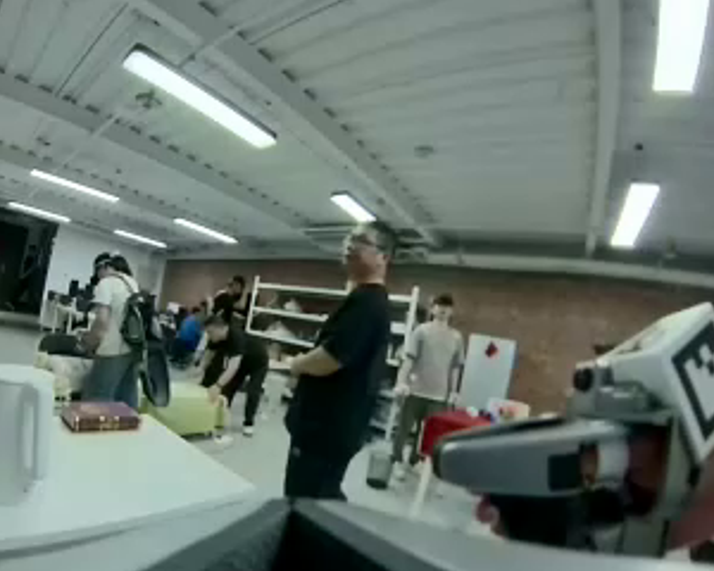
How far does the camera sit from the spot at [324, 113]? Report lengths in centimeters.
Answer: That's 276.4cm.
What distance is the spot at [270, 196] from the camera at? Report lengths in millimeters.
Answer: It's about 4821mm away.
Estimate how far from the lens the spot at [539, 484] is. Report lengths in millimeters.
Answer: Its depth is about 174mm.
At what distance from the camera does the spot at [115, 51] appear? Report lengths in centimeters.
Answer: Looks like 203.4cm.
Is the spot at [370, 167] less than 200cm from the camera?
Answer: no
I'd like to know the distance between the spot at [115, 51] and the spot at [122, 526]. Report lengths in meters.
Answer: About 2.988m, straight-line.
